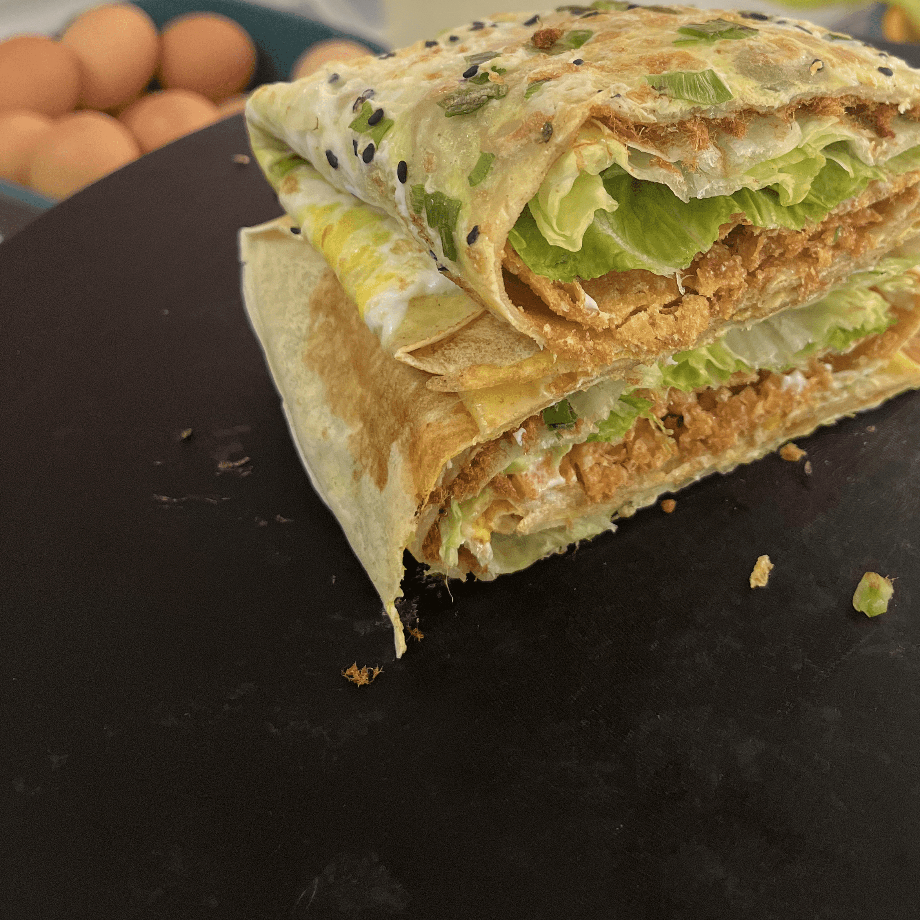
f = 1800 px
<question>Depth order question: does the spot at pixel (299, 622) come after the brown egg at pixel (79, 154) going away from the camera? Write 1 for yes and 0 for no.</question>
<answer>0</answer>
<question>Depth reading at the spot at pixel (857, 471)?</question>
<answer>Roughly 588 millimetres from the viewpoint.</answer>
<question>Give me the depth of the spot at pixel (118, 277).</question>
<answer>Approximately 650 millimetres.</answer>
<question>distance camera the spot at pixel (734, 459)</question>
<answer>594 millimetres.</answer>
